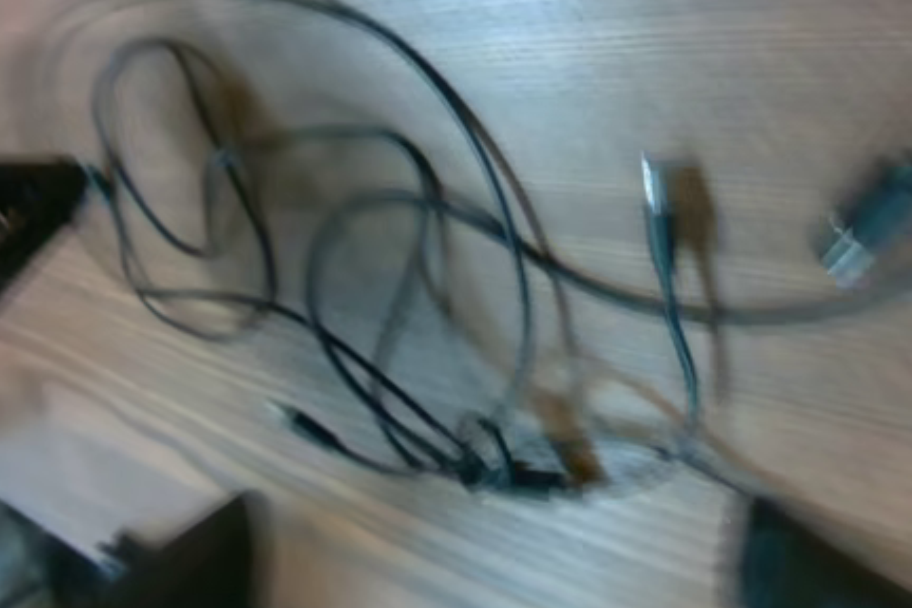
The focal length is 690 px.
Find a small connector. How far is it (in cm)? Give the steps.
Position in the image: (868, 222)
Edges: (854, 197), (897, 238)
Size in the image = √((897 − 854)² + (238 − 197)²) = 59 px
Real size ≈ 1.4 cm
Distance from the camera = focal length × real size / size in the image = 690 × 1.4 / 59 = 16.4 cm
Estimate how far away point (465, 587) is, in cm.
30.7
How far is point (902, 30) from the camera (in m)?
0.15
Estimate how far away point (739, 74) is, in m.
0.18
